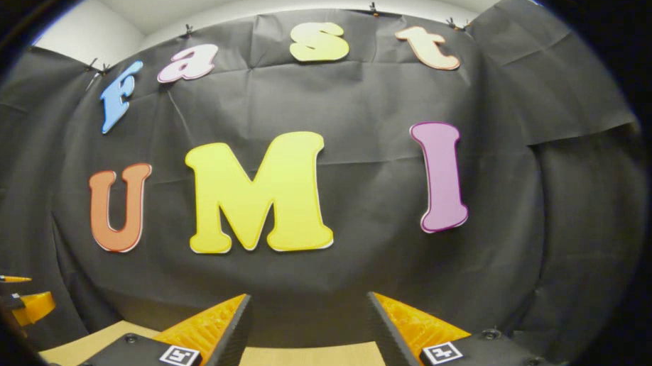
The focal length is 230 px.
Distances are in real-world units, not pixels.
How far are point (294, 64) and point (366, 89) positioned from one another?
21.9 cm

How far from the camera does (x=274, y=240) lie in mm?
480

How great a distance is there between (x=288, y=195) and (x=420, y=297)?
48.2cm

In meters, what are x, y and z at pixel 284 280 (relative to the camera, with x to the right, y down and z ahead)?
(-0.095, 0.258, 0.482)

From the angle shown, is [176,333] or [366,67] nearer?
[176,333]

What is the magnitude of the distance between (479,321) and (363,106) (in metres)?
0.828

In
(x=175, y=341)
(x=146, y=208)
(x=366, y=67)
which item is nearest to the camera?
(x=175, y=341)

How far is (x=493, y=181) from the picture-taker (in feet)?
1.814

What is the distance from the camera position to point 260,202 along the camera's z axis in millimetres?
491

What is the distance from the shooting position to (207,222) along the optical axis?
0.475m

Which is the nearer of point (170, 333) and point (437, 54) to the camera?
point (170, 333)

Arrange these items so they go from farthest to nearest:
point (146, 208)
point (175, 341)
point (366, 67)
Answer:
point (366, 67), point (146, 208), point (175, 341)

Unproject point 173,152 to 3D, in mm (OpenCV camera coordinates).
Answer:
(-394, -103, 499)

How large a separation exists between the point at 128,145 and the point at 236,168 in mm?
343

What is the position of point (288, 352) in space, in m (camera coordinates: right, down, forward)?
(-0.090, 0.516, 0.447)

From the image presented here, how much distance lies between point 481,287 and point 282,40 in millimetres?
1082

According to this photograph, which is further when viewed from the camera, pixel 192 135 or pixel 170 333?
pixel 192 135

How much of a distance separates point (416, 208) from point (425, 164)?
4.88 inches

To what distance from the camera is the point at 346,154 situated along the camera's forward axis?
526mm

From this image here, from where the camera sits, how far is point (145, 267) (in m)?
0.423

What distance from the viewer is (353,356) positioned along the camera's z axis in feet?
1.463

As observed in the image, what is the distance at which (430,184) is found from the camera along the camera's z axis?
1.724 feet

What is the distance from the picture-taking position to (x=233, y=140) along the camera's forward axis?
1.718 feet
